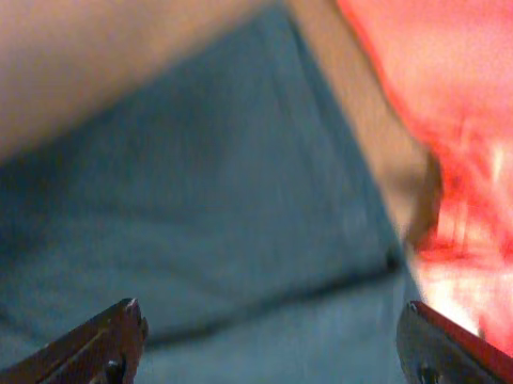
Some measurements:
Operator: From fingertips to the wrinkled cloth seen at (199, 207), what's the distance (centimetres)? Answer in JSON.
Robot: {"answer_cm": 20.8}
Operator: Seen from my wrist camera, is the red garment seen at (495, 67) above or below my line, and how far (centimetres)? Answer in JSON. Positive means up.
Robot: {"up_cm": 5.1}
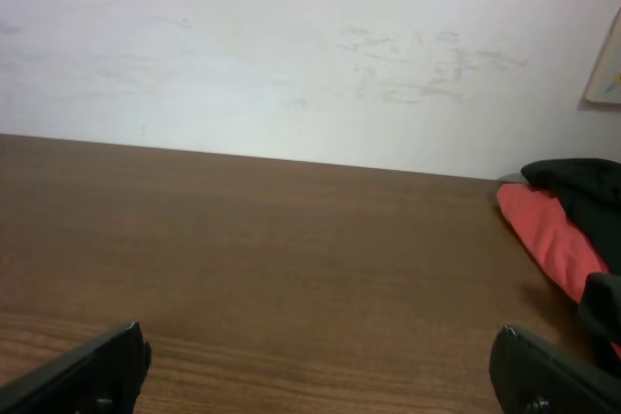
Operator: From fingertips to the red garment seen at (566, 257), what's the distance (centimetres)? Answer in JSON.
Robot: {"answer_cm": 40.5}
